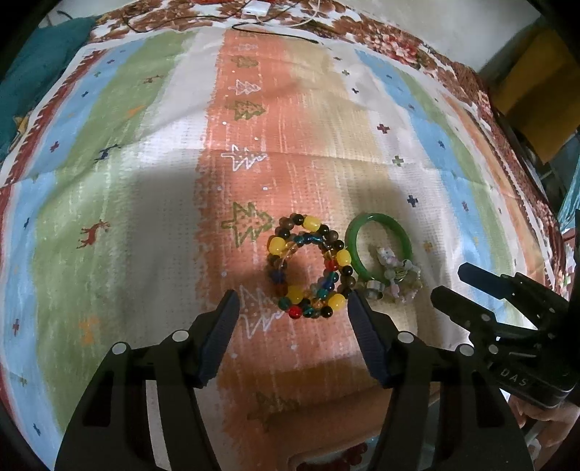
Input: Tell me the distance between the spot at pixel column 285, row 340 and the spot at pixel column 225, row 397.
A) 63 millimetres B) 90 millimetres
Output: A
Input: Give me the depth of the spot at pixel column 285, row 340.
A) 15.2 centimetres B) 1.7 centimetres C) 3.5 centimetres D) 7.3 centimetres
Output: A
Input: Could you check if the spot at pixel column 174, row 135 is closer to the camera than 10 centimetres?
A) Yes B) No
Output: B
